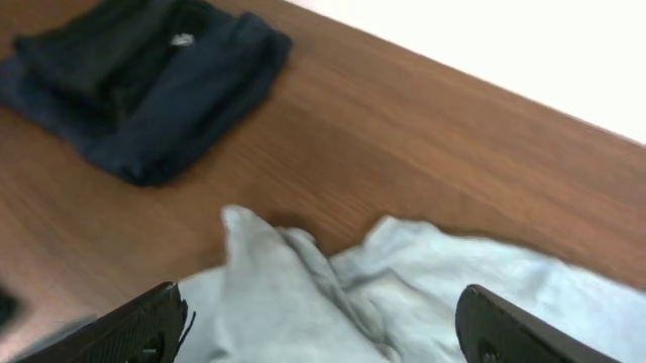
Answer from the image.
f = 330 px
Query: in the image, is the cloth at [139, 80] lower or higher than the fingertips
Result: higher
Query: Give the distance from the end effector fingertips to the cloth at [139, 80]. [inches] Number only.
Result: 13.4
